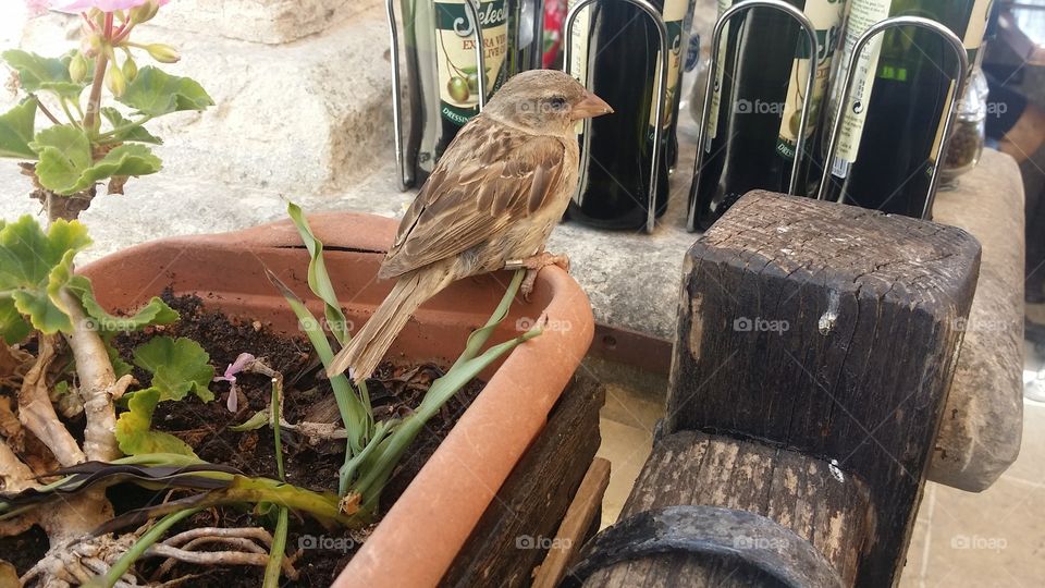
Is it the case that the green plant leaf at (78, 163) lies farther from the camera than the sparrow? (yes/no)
No
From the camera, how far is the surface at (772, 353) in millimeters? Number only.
374
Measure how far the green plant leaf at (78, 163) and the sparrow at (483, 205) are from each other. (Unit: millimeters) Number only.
155
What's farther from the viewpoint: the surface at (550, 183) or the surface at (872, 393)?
surface at (550, 183)
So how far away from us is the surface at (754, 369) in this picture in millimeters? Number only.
378
